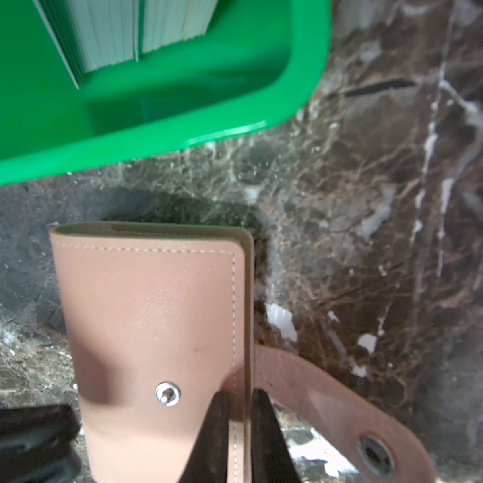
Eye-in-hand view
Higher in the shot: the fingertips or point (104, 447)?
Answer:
the fingertips
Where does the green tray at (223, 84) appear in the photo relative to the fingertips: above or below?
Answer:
above
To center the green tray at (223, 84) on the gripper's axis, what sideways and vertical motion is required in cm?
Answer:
left 0.3, up 9.3
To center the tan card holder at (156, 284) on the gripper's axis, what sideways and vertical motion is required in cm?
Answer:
left 2.5, up 3.9
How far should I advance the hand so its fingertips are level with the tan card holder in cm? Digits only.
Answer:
1.2
